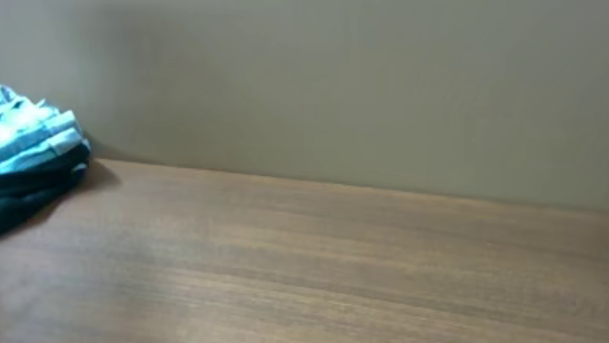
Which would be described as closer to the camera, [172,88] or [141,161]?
[172,88]

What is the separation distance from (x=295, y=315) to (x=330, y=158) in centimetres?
27.9

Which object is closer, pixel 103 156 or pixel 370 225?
pixel 370 225

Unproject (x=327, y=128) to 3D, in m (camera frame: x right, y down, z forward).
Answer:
(0.030, -0.053, 0.638)

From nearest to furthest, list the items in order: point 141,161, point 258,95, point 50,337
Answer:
1. point 50,337
2. point 258,95
3. point 141,161

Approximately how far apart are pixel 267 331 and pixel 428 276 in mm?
156

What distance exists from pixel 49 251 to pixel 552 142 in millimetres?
543

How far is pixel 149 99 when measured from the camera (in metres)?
0.713

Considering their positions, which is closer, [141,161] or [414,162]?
[414,162]

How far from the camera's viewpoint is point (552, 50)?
1.674ft

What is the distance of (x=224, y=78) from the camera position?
0.661 metres

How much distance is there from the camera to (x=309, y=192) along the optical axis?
0.637 meters

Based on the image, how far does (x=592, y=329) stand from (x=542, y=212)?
0.687 feet

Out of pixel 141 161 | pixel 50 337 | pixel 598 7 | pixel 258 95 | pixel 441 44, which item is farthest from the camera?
pixel 141 161

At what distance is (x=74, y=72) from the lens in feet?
2.419

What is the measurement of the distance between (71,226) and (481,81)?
47.6 centimetres

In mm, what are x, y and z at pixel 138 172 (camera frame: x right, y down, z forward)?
(-223, 2, 725)

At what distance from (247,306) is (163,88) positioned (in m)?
0.374

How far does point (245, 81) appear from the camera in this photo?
2.136ft

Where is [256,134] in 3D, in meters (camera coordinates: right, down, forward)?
(-0.059, -0.047, 0.678)

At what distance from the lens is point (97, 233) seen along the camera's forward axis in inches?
22.27

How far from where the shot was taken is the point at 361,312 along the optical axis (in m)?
0.411

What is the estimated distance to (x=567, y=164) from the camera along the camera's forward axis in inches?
21.63
